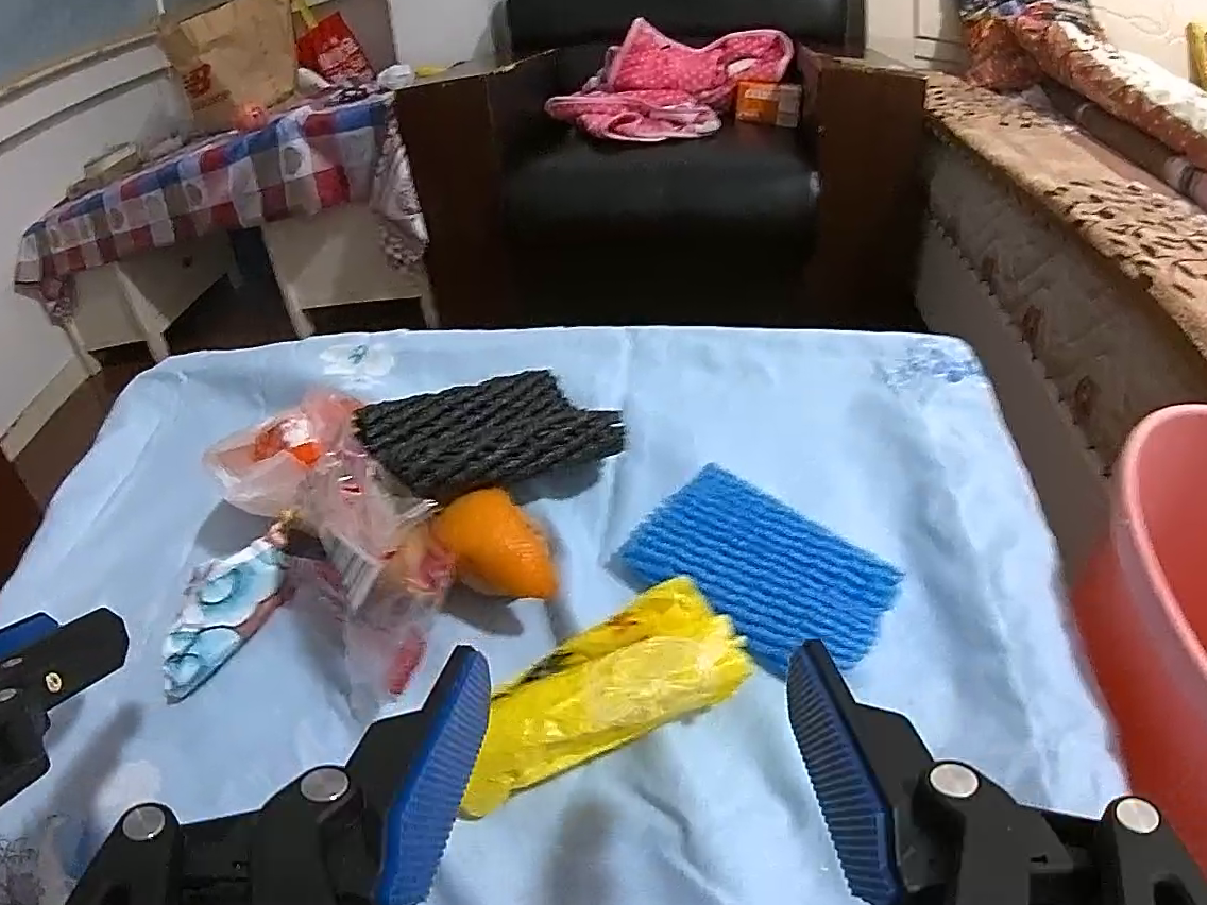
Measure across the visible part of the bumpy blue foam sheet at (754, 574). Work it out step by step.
Real size ~ 9.2 cm
Opposite edges: (649, 514), (874, 643)
Size in pixels = sqrt((874 - 649)**2 + (643 - 514)**2) = 259 px
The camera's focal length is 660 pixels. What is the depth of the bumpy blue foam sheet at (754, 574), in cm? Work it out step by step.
Distance from the camera = focal length * real size / size in pixels = 660 * 9.2 / 259 = 23.4 cm
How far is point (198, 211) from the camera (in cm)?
108.9
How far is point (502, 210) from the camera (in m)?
1.073
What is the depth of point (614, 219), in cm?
103.9
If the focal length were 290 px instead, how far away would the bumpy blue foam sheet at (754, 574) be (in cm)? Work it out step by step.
Distance from the camera = focal length * real size / size in pixels = 290 * 9.2 / 259 = 10.3 cm
